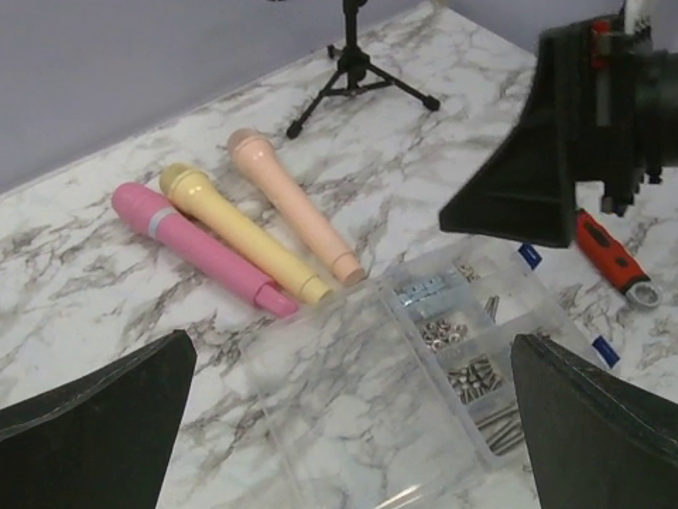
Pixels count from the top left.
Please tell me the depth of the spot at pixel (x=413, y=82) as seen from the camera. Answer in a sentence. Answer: Measured from the camera, the spot at pixel (x=413, y=82) is 76 cm away.
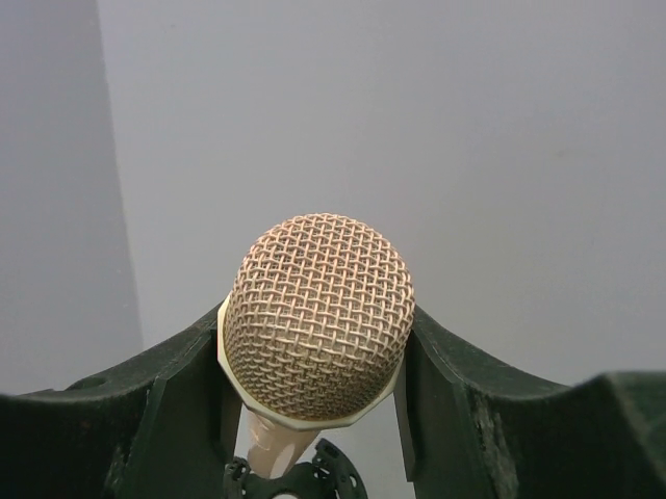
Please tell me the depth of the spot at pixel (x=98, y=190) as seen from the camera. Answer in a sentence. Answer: Measured from the camera, the spot at pixel (x=98, y=190) is 43 cm away.
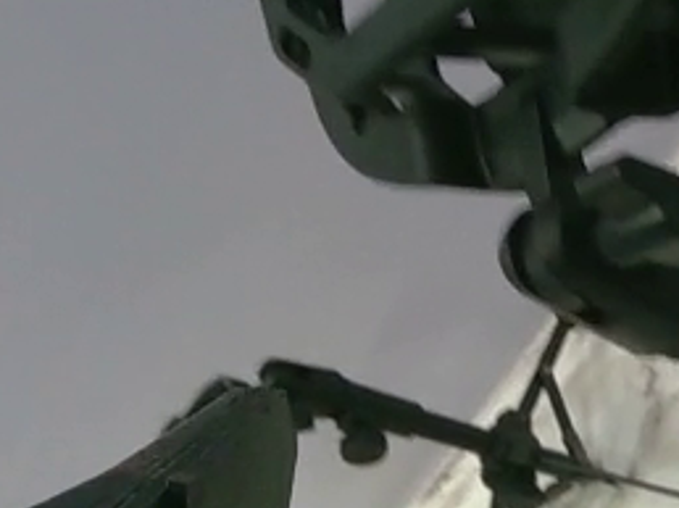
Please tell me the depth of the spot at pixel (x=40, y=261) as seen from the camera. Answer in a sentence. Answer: Measured from the camera, the spot at pixel (x=40, y=261) is 58 cm away.
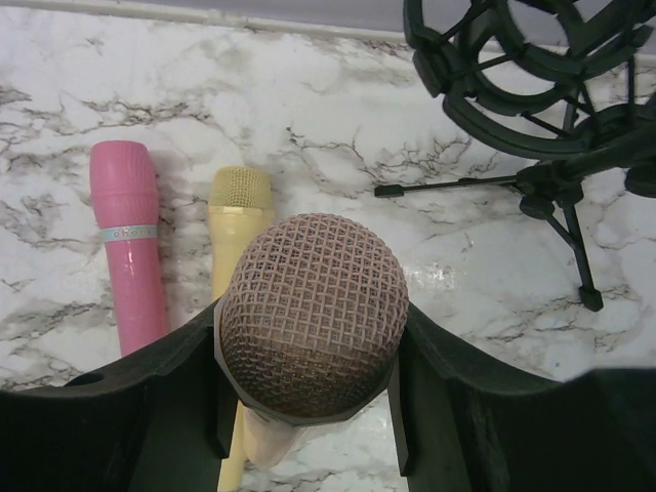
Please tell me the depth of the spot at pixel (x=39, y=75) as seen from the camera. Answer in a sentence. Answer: Measured from the camera, the spot at pixel (x=39, y=75) is 32 cm away.
